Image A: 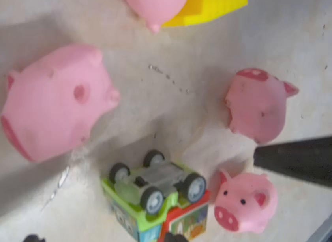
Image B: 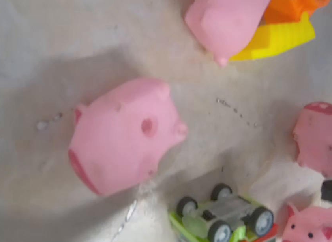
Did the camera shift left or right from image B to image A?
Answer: Right.
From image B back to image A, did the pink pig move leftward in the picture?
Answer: Yes.
